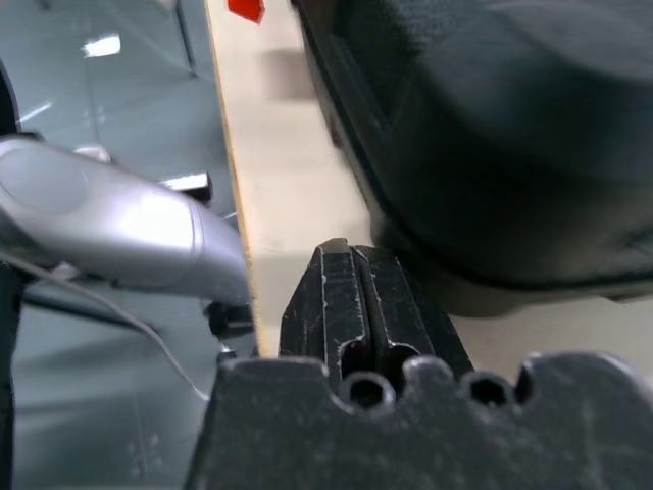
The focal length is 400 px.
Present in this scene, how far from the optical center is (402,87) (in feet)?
0.268

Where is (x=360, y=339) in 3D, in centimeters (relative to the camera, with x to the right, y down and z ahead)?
(0.6, 1.5, 6.2)

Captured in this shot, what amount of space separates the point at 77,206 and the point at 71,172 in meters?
0.029

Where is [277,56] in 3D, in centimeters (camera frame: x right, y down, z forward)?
(-1.9, -7.7, 16.6)

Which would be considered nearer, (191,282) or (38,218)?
(38,218)

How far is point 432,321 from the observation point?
2.63 inches

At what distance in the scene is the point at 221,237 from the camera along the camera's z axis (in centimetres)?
38.5

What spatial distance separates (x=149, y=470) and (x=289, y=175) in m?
0.869

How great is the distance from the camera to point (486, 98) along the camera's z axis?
0.207ft

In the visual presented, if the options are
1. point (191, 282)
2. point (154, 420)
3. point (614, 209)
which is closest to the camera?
point (614, 209)

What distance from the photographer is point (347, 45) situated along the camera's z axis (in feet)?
0.345

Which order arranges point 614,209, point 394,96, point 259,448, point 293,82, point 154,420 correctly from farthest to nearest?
point 154,420 > point 293,82 > point 394,96 > point 614,209 > point 259,448

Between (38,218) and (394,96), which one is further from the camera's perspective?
(38,218)

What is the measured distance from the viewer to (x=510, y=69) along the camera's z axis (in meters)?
0.062

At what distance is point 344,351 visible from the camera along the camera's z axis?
6.1 cm

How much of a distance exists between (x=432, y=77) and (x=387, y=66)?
0.022m

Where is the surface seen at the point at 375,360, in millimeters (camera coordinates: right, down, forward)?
(9, 19, 65)

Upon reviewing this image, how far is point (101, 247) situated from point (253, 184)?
23.2 centimetres

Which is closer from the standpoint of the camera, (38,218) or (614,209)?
(614,209)

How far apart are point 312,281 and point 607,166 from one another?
0.051m

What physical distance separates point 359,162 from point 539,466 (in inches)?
2.75

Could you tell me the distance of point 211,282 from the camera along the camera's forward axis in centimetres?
39.4

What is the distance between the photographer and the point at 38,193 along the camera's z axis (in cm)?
28.6
